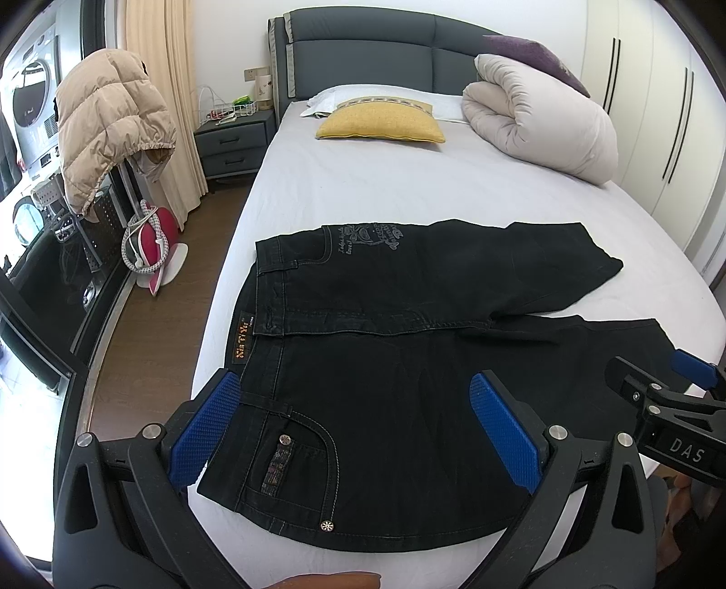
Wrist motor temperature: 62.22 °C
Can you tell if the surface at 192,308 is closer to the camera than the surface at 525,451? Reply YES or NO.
NO.
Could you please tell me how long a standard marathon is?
A standard marathon is 42.195 kilometres long, or about 26.2 miles.
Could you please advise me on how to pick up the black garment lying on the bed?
Grip a thick edge such as the waistband or a seam and lift slowly so that the fabric doesn't slip or snag.
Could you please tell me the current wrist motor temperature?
The wrist motor temperature is 62.22 °C.
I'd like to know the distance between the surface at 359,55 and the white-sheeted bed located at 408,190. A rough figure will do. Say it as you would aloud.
One hundred fifty-nine centimetres.
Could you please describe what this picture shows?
A black denim garment is spread out on a white-sheeted bed in a bedroom, with dark gripper fingers with blue pads in the foreground.
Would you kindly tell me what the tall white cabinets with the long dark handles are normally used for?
Storing clothes and household items
